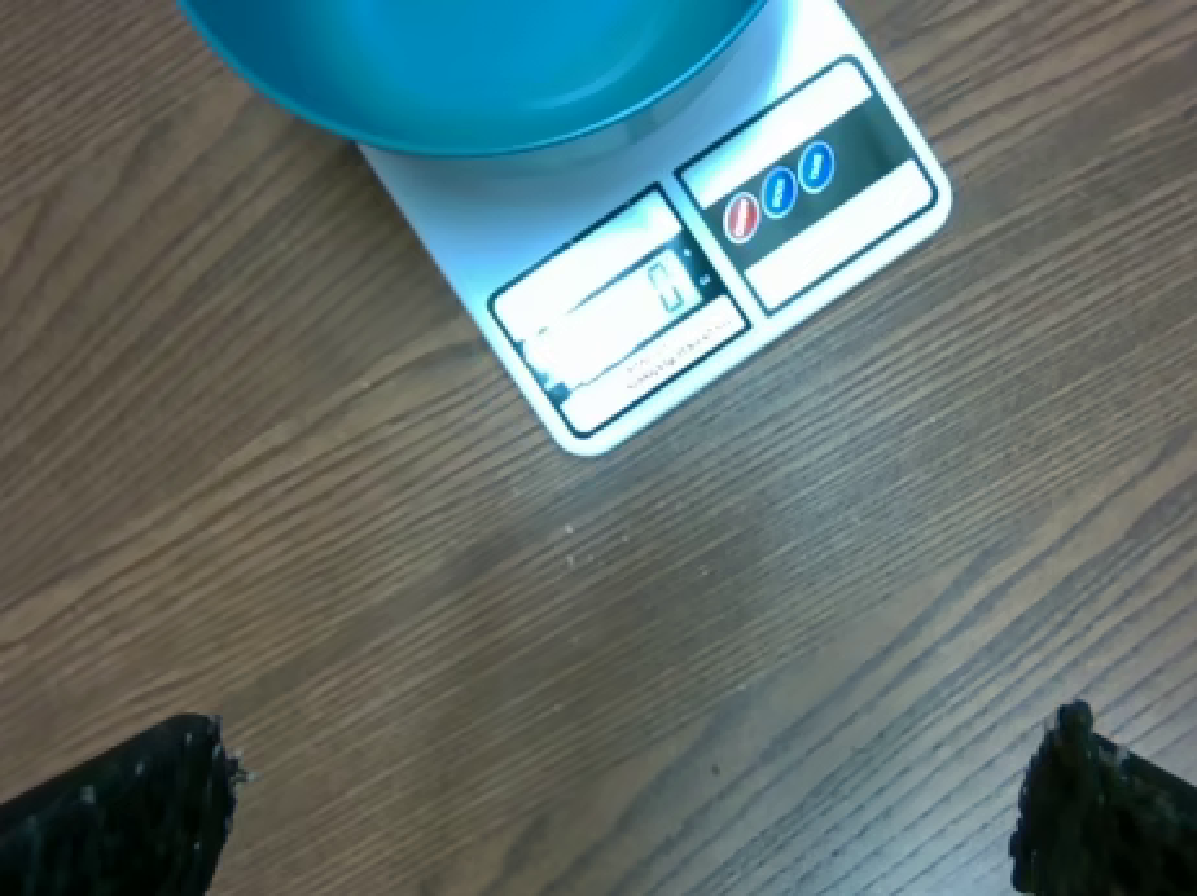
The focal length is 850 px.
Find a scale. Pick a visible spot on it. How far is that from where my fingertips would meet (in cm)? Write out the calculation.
Where the fingertips would meet: at (632, 766), depth ≈ 9.5 cm
Scale: at (641, 257), depth ≈ 27.0 cm
Forward = object depth - fingertip depth = 27.0 - 9.5 = 17.5 cm
Right of the fingertips ≈ 0.1 cm
Down from the fingertips ≈ -10.1 cm
Total distance = √(forward² + right² + down²) = √(17.5² + 0.1² + (-10.1)²) = 20.2 cm
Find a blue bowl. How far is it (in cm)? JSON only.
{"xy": [462, 78], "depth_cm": 25.7}
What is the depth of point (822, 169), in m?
0.268
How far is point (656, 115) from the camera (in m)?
0.265
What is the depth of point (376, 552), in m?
0.295
